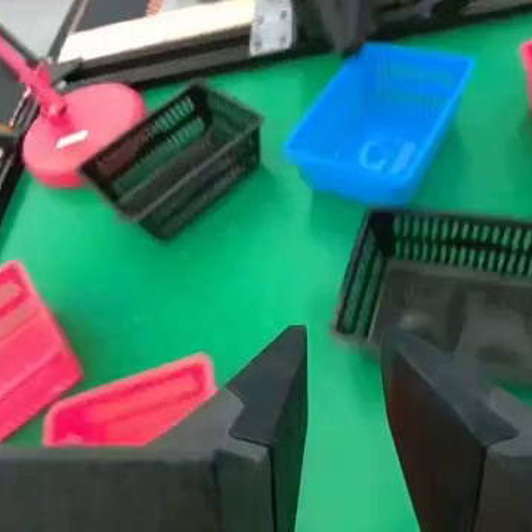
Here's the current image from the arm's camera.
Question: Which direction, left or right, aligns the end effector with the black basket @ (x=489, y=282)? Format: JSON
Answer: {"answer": "right"}

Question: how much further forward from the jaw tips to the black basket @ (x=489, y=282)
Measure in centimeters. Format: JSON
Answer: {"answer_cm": 23.5}

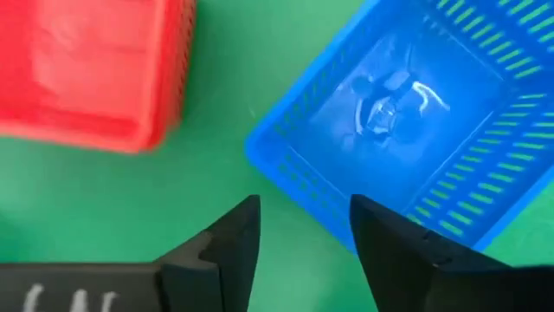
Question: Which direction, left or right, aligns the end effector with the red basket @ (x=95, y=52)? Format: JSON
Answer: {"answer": "left"}

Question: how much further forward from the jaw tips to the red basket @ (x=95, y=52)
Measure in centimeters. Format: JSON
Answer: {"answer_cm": 9.8}

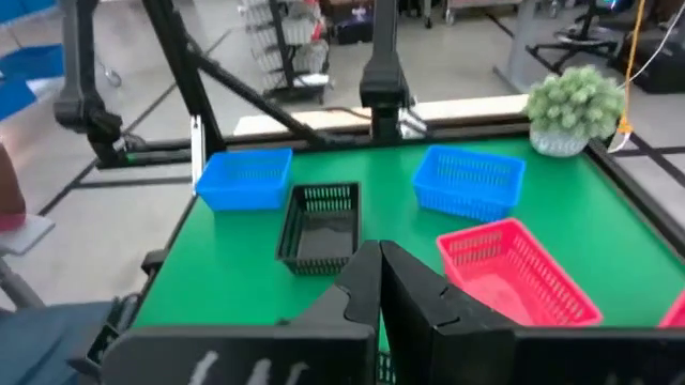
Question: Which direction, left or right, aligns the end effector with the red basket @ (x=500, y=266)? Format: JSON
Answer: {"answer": "right"}

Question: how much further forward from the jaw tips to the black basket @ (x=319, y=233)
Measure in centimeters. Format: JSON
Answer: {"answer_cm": 38.0}

